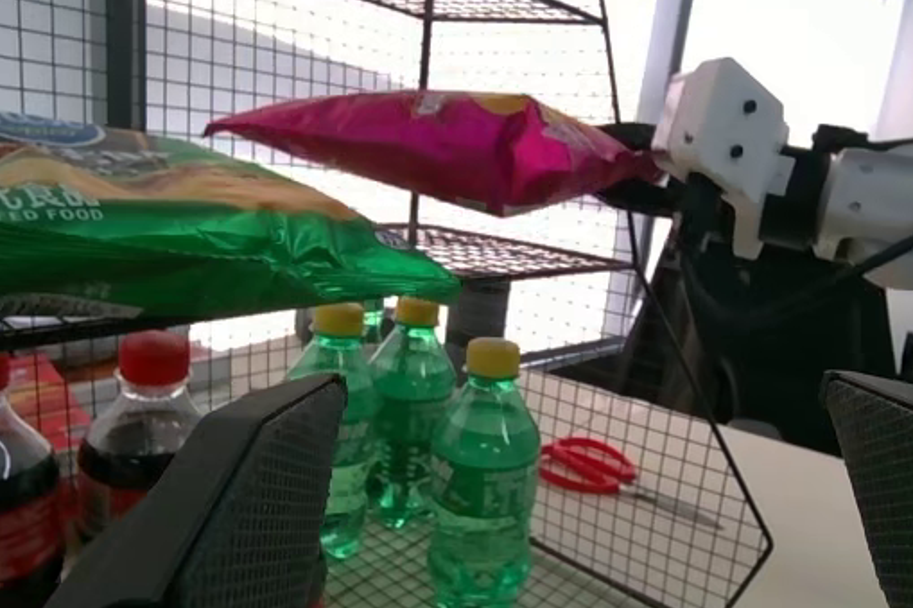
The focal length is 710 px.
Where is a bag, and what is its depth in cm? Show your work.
Position in the image: (503, 155)
Opposite edges: (428, 194), (435, 92)
Apparent size = sqrt((435 - 428)^2 + (194 - 92)^2) = 102 px
Real size: about 4.2 cm
Depth = focal length * real size / apparent size = 710 * 4.2 / 102 = 29.2 cm
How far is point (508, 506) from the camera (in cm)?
37.9
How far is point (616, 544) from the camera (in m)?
0.501
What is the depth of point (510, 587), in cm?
40.1
